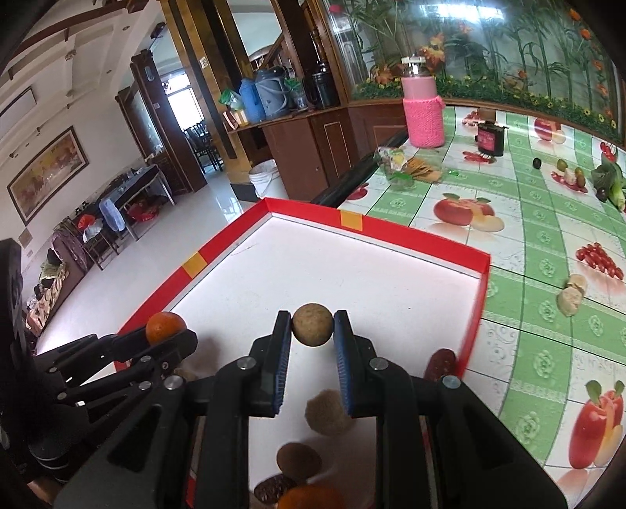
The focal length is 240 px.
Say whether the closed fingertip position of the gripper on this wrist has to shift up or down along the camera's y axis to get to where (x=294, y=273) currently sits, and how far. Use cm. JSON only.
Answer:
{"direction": "up", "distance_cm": 2.2}

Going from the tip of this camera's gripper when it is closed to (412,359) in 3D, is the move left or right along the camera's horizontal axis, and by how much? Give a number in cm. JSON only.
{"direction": "right", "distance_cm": 6.7}

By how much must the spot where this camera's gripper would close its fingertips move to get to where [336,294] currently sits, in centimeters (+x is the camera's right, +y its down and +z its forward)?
(2.1, -0.6, 6.7)

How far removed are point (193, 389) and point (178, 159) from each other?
378.0cm

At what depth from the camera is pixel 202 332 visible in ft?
0.650

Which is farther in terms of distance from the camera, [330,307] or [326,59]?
[326,59]

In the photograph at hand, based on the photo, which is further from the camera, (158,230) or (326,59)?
(158,230)

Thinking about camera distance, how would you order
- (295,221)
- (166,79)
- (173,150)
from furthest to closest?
(166,79) > (173,150) > (295,221)

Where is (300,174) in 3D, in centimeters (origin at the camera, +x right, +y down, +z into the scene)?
(-7.0, -58.4, 161.6)

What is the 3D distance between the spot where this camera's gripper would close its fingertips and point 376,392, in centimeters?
6.7

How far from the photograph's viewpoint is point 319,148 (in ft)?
4.535

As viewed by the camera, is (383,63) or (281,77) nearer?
(383,63)

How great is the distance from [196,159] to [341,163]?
2.754 metres

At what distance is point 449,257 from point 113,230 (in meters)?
4.032

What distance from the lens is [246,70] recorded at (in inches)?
60.62

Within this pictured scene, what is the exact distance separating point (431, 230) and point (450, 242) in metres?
0.066

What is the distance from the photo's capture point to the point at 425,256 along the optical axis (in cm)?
19.5

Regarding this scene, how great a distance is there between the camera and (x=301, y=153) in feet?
4.798

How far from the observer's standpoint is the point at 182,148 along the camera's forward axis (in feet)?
9.674

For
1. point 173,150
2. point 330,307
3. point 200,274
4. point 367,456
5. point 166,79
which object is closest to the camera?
point 367,456

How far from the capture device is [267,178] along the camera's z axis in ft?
5.873

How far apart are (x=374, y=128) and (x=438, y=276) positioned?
1.317 m

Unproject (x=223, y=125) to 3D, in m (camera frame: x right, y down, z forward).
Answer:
(-0.744, -1.141, 1.755)

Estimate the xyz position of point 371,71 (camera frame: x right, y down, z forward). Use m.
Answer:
(0.347, -1.063, 1.038)

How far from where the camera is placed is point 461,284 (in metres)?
0.170

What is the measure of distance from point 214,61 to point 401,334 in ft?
7.183

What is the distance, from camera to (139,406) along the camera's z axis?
0.159 feet
